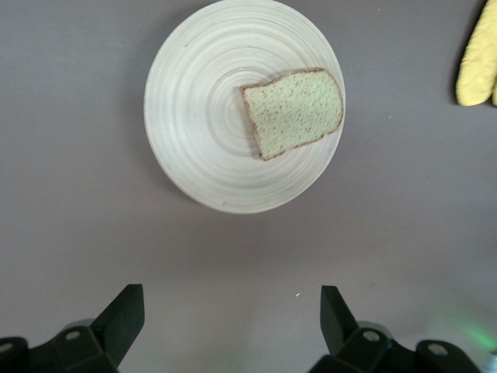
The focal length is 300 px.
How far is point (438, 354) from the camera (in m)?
0.093
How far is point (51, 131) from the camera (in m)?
0.401
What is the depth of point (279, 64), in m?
0.452
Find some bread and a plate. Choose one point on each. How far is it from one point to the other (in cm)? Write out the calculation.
Bread: pixel (296, 109), depth: about 45.8 cm
Plate: pixel (234, 44), depth: about 42.3 cm
Difference across the image: about 12.4 cm
Depth difference = 45.8 - 42.3 = 3.5 cm
Total distance = sqrt(difference across the image^2 + depth difference^2) = sqrt(12.4^2 + 3.5^2) = 12.9 cm
